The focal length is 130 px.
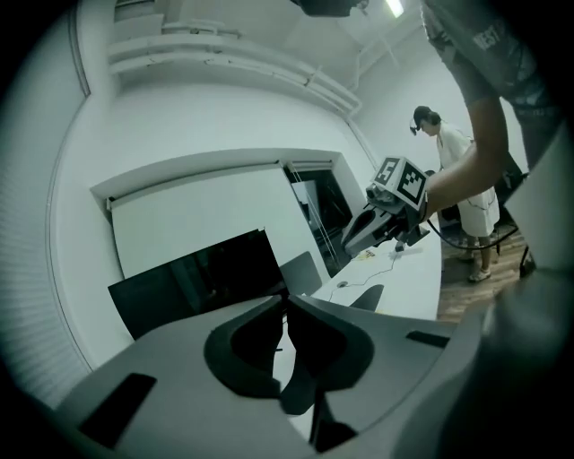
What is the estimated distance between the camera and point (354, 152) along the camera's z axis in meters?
1.657

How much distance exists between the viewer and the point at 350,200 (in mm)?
1523

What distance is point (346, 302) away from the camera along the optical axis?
0.531m

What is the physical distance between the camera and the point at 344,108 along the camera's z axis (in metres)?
1.750

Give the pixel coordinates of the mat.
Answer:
(301, 390)

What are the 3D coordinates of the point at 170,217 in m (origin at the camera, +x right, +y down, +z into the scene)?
(-0.640, -0.068, 0.608)

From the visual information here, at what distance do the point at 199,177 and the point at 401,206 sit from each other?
0.955m

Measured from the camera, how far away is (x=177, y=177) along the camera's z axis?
663 mm

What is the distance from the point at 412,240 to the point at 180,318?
2.121 feet

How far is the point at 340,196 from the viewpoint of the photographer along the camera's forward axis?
5.199 feet

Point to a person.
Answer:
[457, 179]

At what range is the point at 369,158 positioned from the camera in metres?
1.932

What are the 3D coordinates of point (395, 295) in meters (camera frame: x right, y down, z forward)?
(0.418, 0.256, 0.413)

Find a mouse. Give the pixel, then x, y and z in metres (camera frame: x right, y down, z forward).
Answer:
(341,283), at (0.307, 0.308, 0.711)

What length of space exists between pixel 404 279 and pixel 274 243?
0.743 meters

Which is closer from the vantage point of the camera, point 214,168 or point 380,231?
point 380,231

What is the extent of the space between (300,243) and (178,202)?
2.732ft

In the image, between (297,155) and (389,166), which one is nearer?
(389,166)

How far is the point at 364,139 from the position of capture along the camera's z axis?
1.926m

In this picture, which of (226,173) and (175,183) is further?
(226,173)
